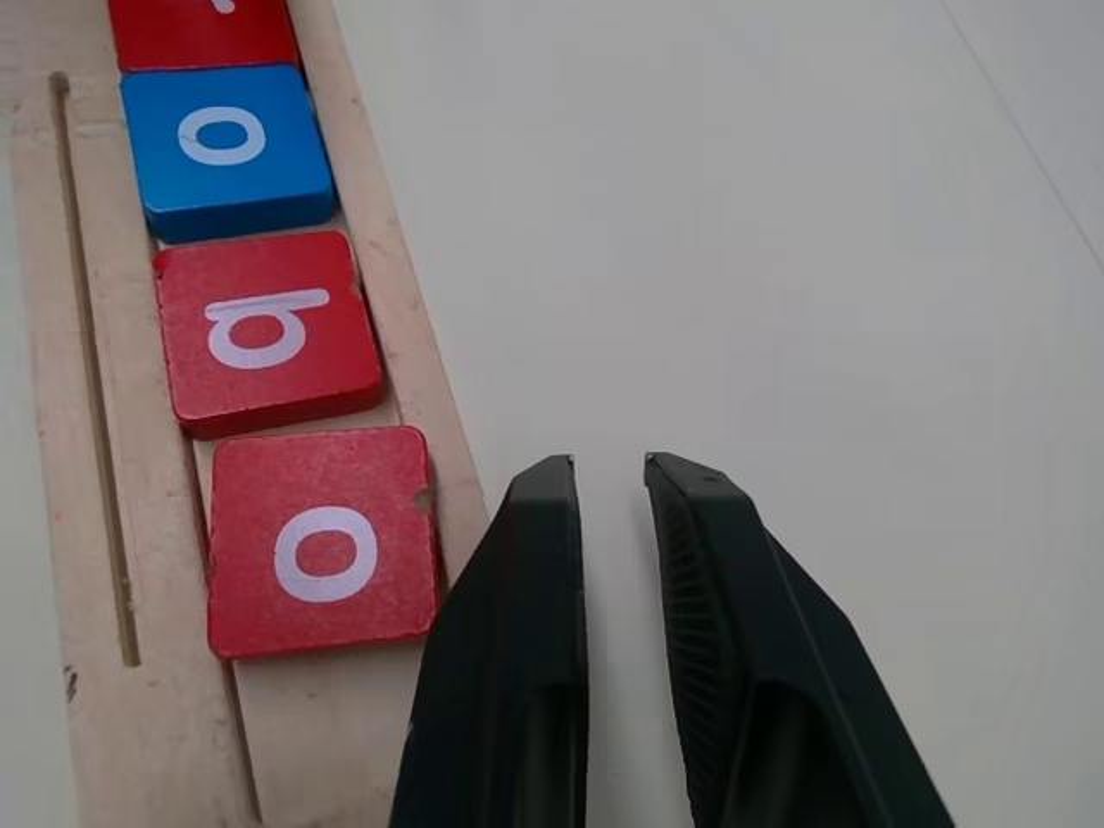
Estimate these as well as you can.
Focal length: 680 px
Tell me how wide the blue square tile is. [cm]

3.1

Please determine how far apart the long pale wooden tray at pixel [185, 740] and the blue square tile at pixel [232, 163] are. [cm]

9.2

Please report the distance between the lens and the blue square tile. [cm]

11.8

